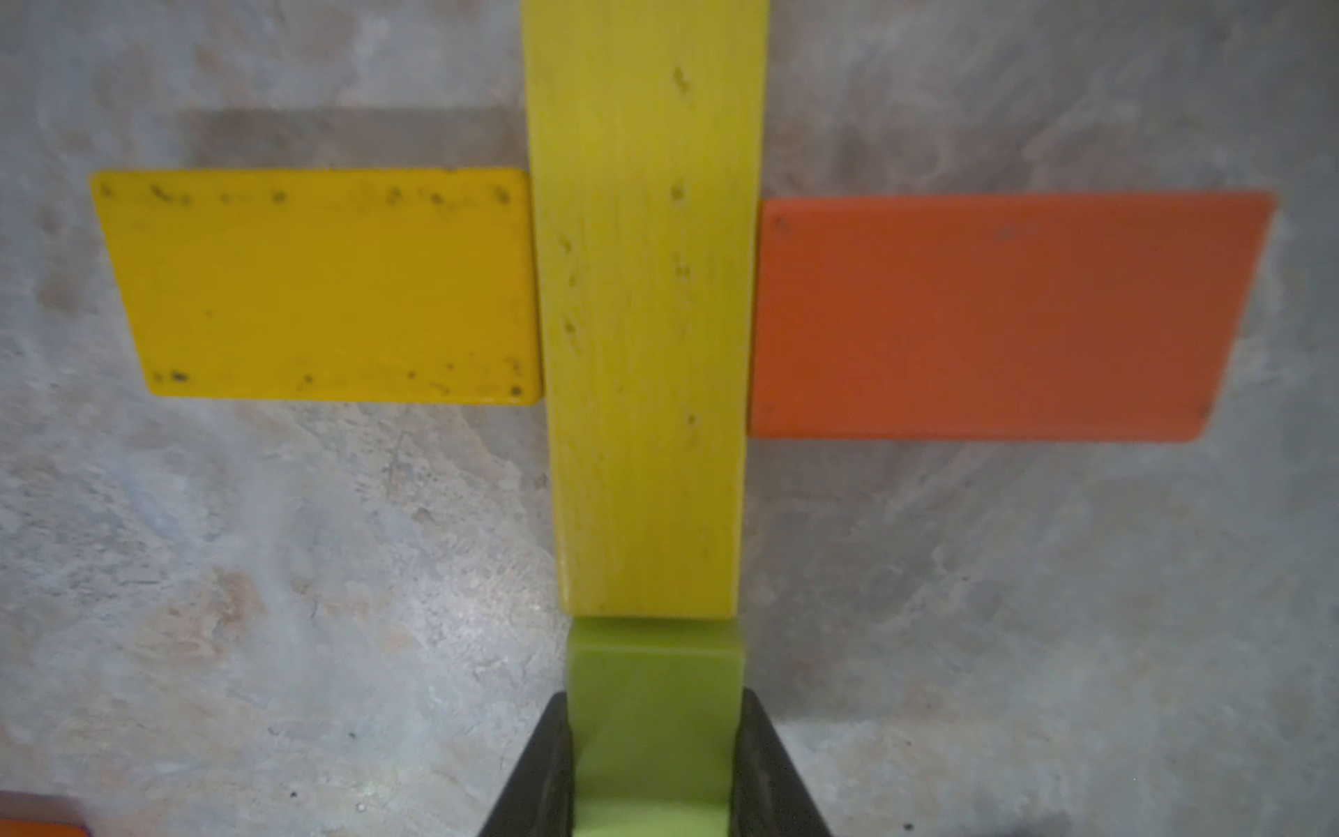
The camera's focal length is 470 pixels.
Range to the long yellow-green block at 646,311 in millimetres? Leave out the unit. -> 63
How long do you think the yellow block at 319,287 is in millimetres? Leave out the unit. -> 61
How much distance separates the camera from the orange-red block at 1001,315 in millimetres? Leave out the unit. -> 61
